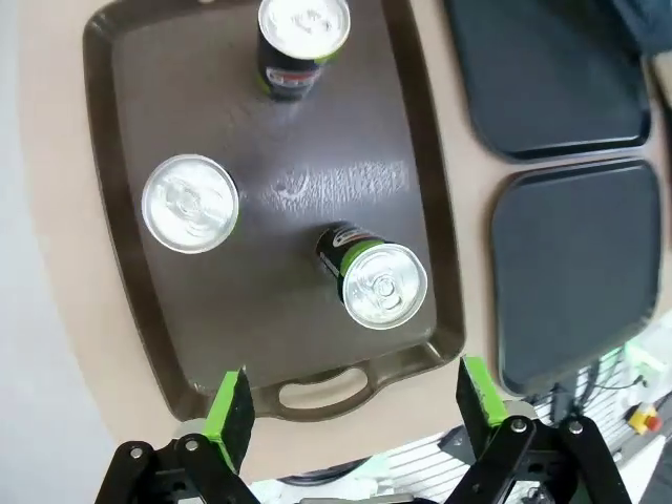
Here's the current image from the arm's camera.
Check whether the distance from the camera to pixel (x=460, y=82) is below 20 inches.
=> yes
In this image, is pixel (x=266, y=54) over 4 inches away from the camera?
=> yes
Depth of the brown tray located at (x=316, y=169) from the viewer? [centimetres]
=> around 31.0 centimetres
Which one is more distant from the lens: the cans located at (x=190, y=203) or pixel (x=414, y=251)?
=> pixel (x=414, y=251)
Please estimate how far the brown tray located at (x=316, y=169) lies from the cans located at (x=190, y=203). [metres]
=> around 0.145 metres
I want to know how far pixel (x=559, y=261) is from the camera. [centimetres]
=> around 39.6 centimetres
